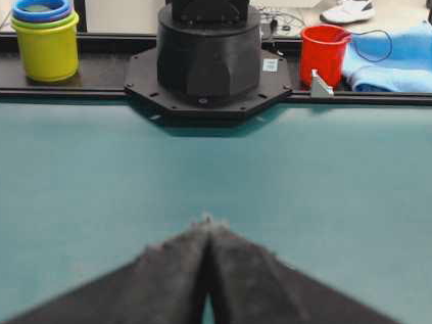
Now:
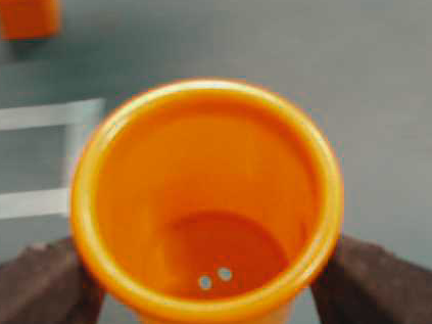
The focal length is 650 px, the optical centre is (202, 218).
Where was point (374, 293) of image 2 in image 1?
on the gripper
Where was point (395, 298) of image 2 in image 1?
on the gripper
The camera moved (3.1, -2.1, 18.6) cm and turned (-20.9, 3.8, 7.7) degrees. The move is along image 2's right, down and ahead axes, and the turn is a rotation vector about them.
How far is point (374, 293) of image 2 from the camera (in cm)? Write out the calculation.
In image 1: it moves with the camera, so can't triangulate
Depth ≈ 11.5 cm
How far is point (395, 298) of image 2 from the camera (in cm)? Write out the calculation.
In image 1: it moves with the camera, so can't triangulate
Depth ≈ 10.8 cm
